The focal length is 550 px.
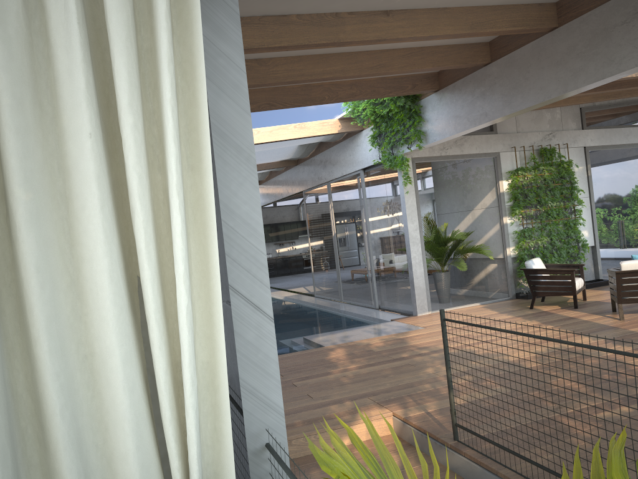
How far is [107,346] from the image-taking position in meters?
1.53

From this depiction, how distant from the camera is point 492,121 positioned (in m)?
7.02

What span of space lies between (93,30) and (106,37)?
0.04m

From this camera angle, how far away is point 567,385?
4757 millimetres

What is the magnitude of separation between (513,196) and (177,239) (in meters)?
9.18

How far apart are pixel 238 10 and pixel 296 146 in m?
10.9

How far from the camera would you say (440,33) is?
532 cm

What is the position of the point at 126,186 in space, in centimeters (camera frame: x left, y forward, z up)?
(59, 168, 16)

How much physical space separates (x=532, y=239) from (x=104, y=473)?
9.42m

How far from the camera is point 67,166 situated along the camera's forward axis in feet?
5.06

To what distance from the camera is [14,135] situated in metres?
1.43

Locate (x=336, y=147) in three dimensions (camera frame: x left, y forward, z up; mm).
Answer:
(-365, 11778, 1959)

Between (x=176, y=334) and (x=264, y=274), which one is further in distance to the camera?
(x=264, y=274)

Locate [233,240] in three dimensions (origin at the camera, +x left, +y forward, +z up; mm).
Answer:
(280, 1808, -3)

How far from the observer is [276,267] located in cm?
2356

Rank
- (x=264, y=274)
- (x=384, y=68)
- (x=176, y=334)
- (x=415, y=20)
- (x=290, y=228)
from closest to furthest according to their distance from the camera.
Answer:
(x=176, y=334) → (x=264, y=274) → (x=415, y=20) → (x=384, y=68) → (x=290, y=228)

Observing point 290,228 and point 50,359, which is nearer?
point 50,359

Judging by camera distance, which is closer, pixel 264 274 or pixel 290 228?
pixel 264 274

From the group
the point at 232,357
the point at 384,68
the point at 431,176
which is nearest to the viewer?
the point at 232,357

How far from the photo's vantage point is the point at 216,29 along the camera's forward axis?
1.81 metres

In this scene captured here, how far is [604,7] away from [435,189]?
4.54 metres

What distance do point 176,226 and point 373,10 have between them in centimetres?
416

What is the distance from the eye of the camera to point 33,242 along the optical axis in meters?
1.44
